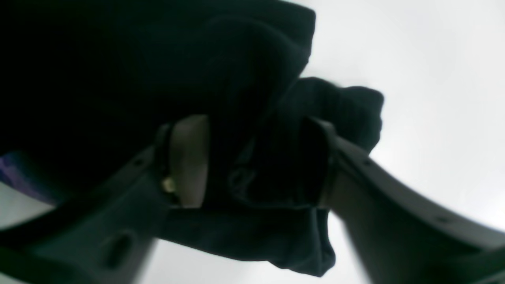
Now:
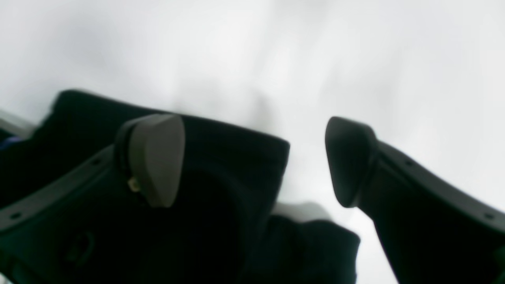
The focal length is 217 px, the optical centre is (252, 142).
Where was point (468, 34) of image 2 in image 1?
out of view
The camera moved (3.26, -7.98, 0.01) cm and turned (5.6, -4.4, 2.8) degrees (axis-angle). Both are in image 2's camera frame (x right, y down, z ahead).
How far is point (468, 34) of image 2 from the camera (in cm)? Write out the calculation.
Match in image 1: out of view, so can't triangulate
Depth by eye ≈ 19.6 cm
